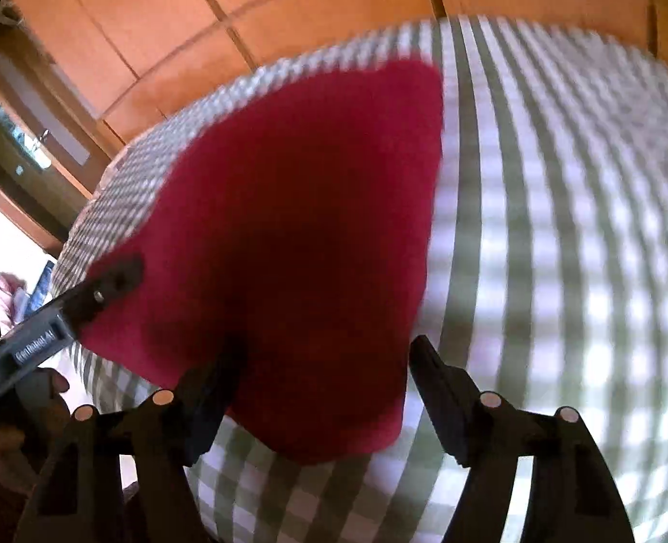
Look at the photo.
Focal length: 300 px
| Euclidean point (554,175)–point (311,380) (cm) | 16.8 |
| point (467,464) ↔ point (260,88) distance (cm) | 43.4 |
| point (311,380)/point (467,464) farther from lens | point (311,380) |
| dist point (462,312) to point (444,240) (cm) | 3.8 |
| point (463,252) distance to camera (cm) | 12.9 |
| closest to lens, point (462,312) or point (260,88) | point (462,312) |
| range to point (444,240) (cm) | 13.6 |
